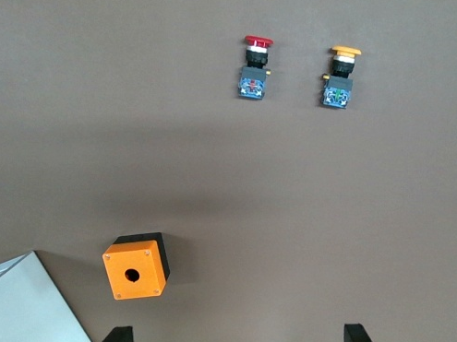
[request] Which way should the orange-capped button at pixel (341, 76) be pushed to move it toward the middle of the photo, left or right?
(a) right (b) left
[reply] (b)
[request] From the camera's spot, on which side of the orange-capped button at pixel (341, 76) should I tell someone to look for the red-capped button at pixel (256, 65), right or left?
(a) left (b) right
[reply] (a)
